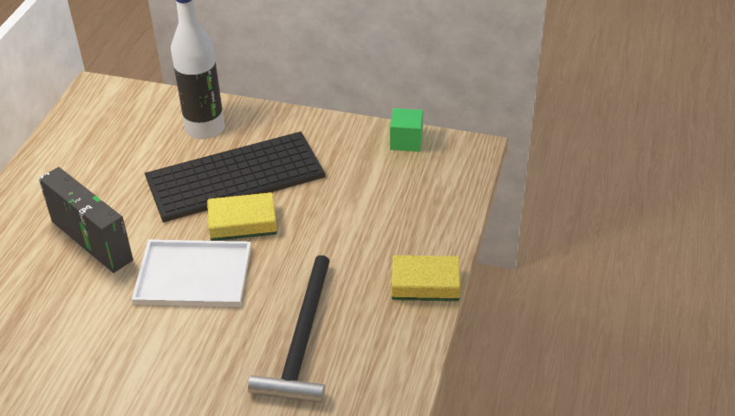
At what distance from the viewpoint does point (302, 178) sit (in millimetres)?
1875

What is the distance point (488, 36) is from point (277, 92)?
1.815 feet

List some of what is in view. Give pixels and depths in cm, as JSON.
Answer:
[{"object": "box", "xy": [87, 219], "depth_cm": 168.5}, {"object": "hammer", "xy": [297, 347], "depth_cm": 157.6}]

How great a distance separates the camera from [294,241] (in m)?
1.777

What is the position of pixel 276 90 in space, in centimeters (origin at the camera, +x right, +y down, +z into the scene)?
(-21.8, -28.2, 251.8)

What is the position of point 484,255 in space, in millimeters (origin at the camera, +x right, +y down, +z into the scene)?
(301, 122, 2705)

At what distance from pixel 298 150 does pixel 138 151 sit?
11.97 inches

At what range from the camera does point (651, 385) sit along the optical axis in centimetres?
243.4

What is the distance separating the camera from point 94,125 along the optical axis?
201.8 cm

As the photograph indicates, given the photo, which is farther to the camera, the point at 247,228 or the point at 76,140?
the point at 76,140

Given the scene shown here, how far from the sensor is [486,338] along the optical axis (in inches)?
100.18

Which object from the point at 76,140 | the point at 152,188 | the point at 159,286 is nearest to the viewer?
the point at 159,286

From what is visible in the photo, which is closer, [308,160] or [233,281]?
[233,281]

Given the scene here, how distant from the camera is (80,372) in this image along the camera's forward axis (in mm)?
1582

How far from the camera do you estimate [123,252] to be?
1.723 meters

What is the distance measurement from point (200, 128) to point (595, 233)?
1265 millimetres

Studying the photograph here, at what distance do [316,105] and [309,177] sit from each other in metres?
0.666

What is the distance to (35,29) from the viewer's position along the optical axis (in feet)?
6.407
